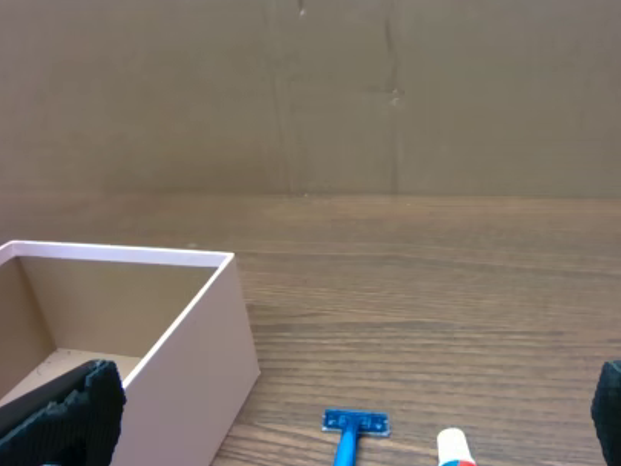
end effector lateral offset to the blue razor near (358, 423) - Right 0.3 centimeters
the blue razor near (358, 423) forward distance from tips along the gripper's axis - 15.6 centimeters
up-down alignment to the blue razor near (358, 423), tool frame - Down 18.2 centimeters
